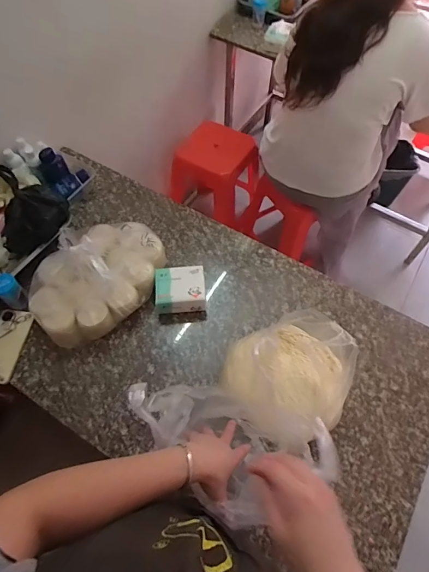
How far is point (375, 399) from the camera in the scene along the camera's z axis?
0.770 metres

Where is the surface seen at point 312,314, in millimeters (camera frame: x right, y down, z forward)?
(189, 54, 725)

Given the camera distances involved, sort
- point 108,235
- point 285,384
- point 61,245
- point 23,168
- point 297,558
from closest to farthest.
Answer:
point 297,558 < point 285,384 < point 61,245 < point 108,235 < point 23,168

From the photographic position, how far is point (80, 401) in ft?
2.530

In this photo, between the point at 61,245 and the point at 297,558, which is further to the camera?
the point at 61,245

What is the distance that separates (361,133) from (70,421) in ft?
3.494

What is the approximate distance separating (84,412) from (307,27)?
3.692ft

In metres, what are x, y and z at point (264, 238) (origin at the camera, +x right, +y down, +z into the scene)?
(0.240, -0.227, 1.811)

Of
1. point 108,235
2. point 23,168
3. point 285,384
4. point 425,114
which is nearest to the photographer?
point 285,384

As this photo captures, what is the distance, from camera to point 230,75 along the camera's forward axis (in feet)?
5.451

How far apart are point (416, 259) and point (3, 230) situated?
171.0 cm

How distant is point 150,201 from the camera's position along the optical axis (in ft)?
3.401

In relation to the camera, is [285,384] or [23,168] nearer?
[285,384]

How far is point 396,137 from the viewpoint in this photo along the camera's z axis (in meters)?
1.409

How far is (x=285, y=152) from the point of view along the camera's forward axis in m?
1.274

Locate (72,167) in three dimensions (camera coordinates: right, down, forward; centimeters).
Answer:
(-41.6, -34.7, 110.2)

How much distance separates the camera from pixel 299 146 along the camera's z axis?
1221mm

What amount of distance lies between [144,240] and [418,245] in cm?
139.4

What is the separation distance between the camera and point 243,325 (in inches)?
33.37

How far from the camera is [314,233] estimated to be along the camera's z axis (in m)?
1.479

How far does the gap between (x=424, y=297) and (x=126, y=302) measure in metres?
1.511

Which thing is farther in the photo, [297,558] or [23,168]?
[23,168]

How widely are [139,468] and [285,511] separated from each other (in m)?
0.184
